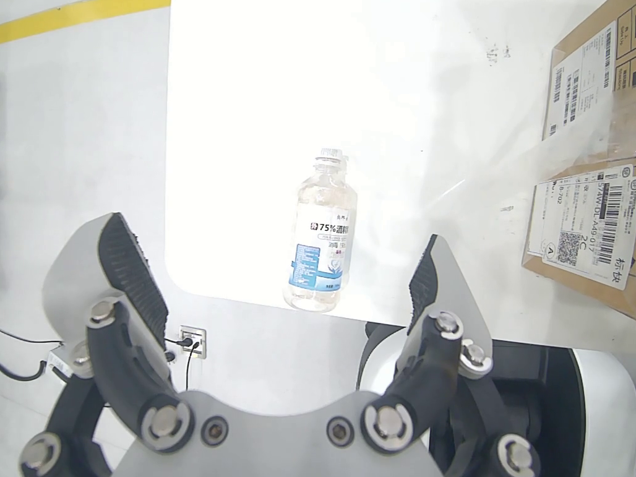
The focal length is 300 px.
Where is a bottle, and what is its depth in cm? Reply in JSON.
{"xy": [325, 198], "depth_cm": 31.2}
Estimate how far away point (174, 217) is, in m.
0.427
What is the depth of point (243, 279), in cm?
40.5
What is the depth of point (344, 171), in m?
0.355
